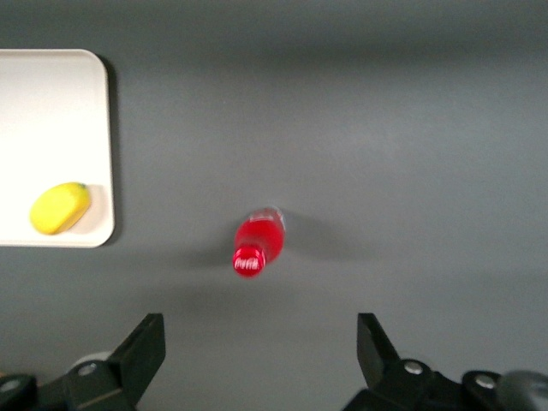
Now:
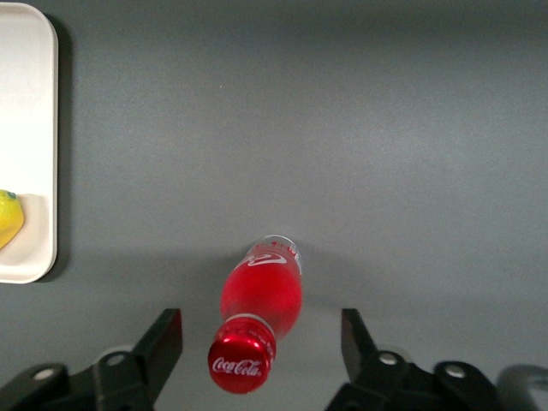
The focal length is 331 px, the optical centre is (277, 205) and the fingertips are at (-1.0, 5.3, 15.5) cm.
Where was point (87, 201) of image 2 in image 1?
[133, 188]
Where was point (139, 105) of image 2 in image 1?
[167, 118]
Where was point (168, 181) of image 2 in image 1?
[190, 171]
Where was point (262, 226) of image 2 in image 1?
[258, 199]
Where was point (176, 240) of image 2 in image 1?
[197, 212]
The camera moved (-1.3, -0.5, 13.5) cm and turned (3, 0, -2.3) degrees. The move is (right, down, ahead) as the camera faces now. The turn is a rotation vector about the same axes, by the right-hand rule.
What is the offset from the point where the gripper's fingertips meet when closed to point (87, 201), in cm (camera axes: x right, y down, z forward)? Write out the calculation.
Same point in image 1: (133, 188)
Lens distortion: small
Without the rotation = (133, 188) rotated by (-3, 0, 2.3) degrees = (134, 200)
Disparity in x = 134 - 87 = 47 px
Pixels from centre = 134 - 277 = -143 px
Depth = (focal length * move right - pixels from centre * move ahead) / disparity = (331 * (-1.3) - (-143) * 13.5) / 47 = (-430.3 - (-1930.5)) / 47 = 1500.2 / 47 = 31.9 cm
Right of the camera ≈ -18.5 cm
Down from the camera ≈ -0.4 cm
Offset = (right, down, depth) - fingertips = (-18.5, -0.4, 31.9) - (-1.0, 5.3, 15.5) = (-17.5, -5.7, 16.4) cm
Between the fingers? no
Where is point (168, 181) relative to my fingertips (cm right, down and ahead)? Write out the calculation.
Same point in image 1: (190, 171)
Lens distortion: small
Without the rotation = (190, 171) rotated by (-3, 0, 2.3) degrees = (191, 185)
Disparity in x = 191 - 168 = 23 px
Pixels from centre = 191 - 277 = -86 px
Depth = (focal length * move right - pixels from centre * move ahead) / disparity = (331 * (-1.3) - (-86) * 13.5) / 23 = (-430.3 - (-1161)) / 23 = 730.7 / 23 = 31.8 cm
Right of the camera ≈ -10.6 cm
Down from the camera ≈ -2.3 cm
Offset = (right, down, depth) - fingertips = (-10.6, -2.3, 31.8) - (-1.0, 5.3, 15.5) = (-9.6, -7.6, 16.3) cm
Between the fingers? no
